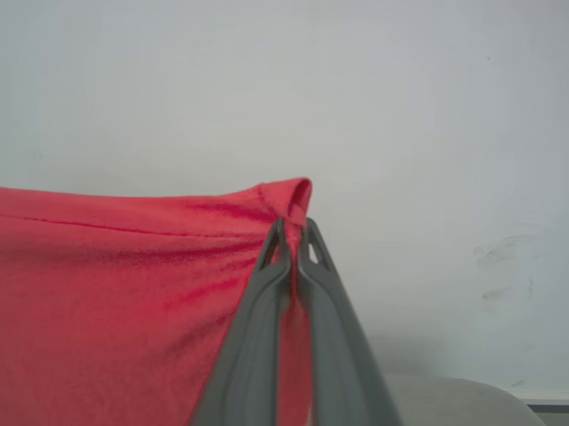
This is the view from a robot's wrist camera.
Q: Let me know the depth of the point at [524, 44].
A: Looks like 31.8 cm.
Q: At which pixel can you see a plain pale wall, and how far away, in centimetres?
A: [446, 119], 36.4 cm
